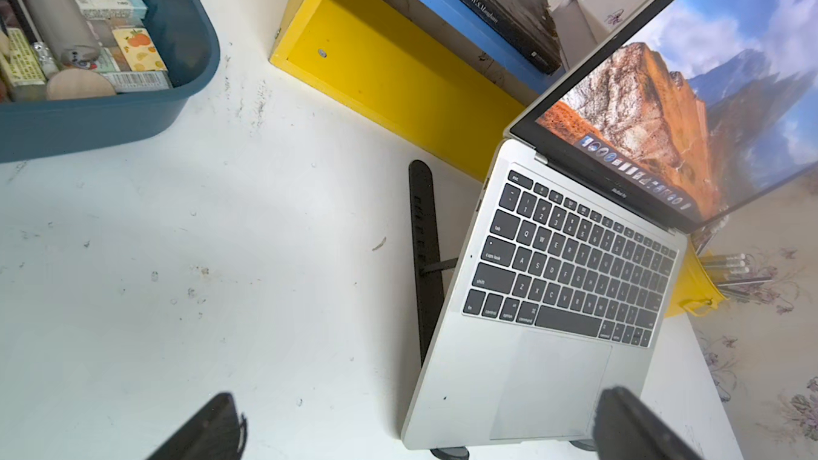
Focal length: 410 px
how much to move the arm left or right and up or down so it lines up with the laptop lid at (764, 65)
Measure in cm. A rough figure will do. 22 centimeters right; 3 centimeters up.
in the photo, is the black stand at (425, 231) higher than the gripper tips Yes.
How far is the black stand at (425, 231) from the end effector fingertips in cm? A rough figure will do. 30 centimeters.
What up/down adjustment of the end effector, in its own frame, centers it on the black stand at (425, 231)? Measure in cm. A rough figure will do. 13 centimeters down.
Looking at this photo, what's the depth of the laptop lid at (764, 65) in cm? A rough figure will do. 27 centimeters.
